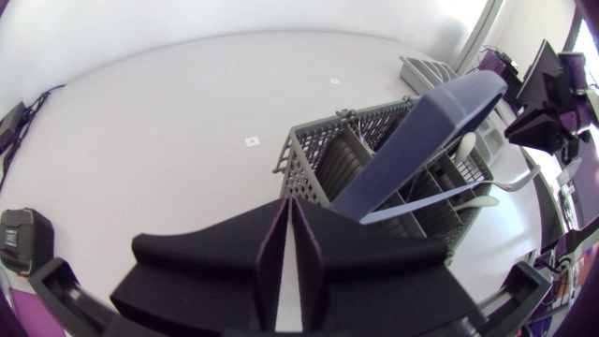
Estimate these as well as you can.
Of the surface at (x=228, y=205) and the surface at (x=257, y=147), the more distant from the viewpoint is the surface at (x=257, y=147).
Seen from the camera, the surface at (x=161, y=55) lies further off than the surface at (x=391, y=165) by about 33.0 cm.
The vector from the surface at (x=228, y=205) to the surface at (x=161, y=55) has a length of 41.8 cm.
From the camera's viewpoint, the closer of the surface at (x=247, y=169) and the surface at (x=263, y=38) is the surface at (x=247, y=169).
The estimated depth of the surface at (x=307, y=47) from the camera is 50.1 cm.
